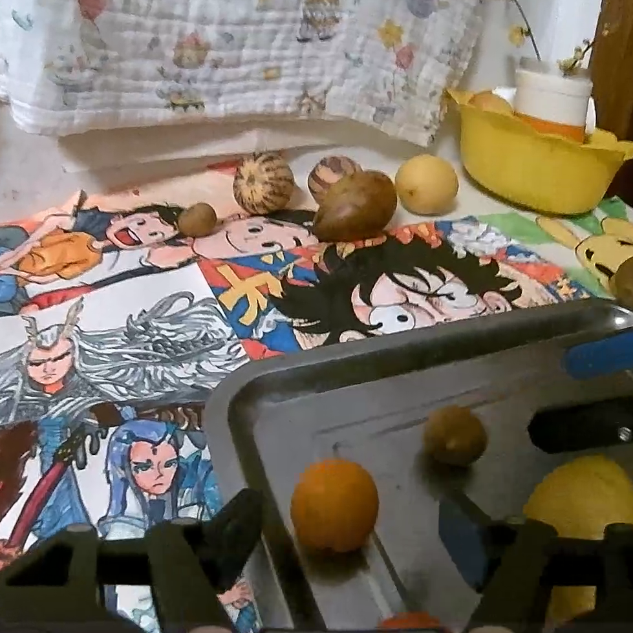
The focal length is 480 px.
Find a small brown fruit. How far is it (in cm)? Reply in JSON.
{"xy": [454, 436], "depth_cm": 20.4}
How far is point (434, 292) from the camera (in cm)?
31.9
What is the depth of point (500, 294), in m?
0.34
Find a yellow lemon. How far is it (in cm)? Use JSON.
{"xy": [585, 509], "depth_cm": 14.3}
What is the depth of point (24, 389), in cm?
21.3
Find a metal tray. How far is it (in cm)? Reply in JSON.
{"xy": [410, 348], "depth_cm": 25.8}
